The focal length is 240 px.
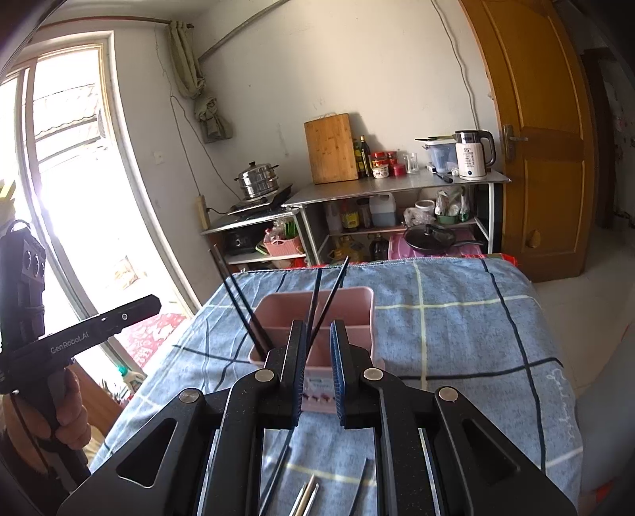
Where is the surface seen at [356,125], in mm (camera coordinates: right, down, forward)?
(257, -895, 1355)

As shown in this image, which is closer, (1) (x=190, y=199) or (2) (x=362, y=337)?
(2) (x=362, y=337)

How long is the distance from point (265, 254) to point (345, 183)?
2.166ft

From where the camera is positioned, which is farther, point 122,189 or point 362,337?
point 122,189

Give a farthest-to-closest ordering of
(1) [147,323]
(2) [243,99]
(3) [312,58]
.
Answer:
(1) [147,323]
(2) [243,99]
(3) [312,58]

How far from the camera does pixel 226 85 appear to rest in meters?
1.371

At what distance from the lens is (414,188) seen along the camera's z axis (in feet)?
3.414

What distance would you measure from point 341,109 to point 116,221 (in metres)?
2.935

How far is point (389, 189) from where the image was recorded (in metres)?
1.092

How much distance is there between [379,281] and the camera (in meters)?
0.510

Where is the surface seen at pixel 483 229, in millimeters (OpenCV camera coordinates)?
(947, -211, 1139)

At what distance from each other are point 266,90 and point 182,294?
1527 mm

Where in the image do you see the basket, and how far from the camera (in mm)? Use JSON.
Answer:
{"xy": [357, 302], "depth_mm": 293}

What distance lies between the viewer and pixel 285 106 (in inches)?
55.11

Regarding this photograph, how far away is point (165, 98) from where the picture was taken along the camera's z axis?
3.625ft

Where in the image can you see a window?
(72, 178)

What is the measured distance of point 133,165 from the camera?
1048mm

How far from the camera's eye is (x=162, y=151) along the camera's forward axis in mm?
1182

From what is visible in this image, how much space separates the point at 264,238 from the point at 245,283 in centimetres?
93.6
